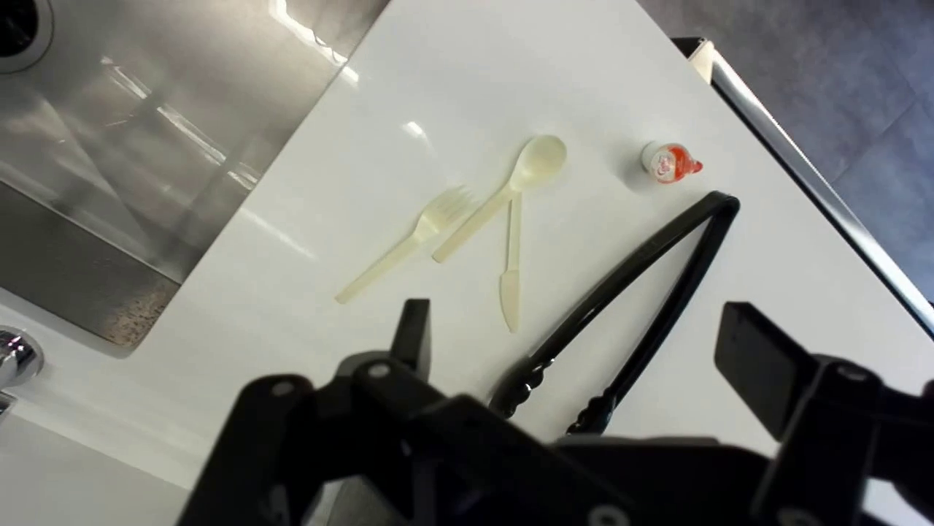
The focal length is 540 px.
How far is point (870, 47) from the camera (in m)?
1.46
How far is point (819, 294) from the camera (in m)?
0.55
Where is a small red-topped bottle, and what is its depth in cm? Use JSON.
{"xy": [670, 162], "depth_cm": 43.9}
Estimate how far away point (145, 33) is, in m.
0.52
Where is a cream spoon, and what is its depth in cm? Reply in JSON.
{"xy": [541, 159], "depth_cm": 44.6}
